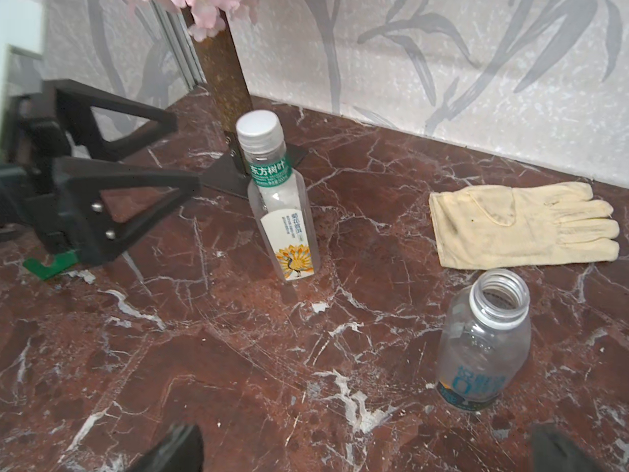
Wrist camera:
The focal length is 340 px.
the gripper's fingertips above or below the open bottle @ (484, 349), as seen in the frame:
below
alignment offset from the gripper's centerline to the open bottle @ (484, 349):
right 9.1 cm / down 9.5 cm
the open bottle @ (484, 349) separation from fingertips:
19.1 cm
